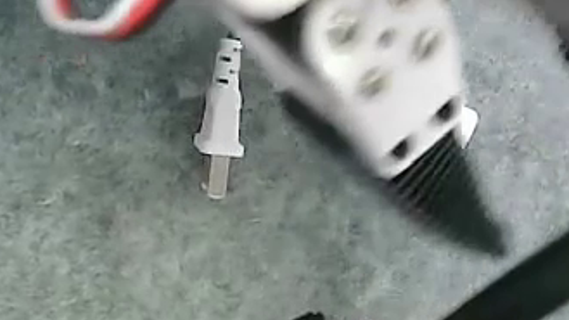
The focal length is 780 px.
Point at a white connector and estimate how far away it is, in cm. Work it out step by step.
Location: (218, 135)
Opposite edges: (217, 54), (219, 198)
Apparent size = √((219 − 217)² + (198 − 54)²) = 144 px
Physical size ≈ 4.9 cm
Depth = focal length × physical size / apparent size = 780 × 4.9 / 144 = 26.5 cm
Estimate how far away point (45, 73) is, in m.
0.25
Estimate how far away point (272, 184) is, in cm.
29.1
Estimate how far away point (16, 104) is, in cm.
24.8
